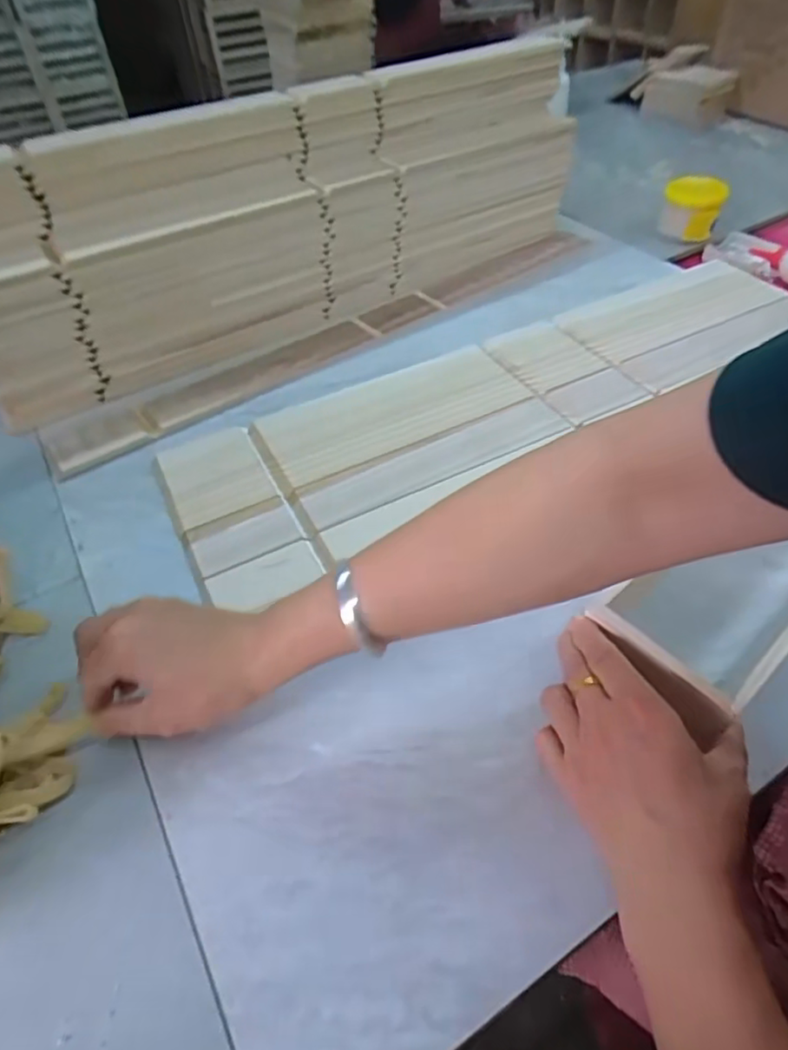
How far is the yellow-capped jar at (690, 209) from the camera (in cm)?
82.1
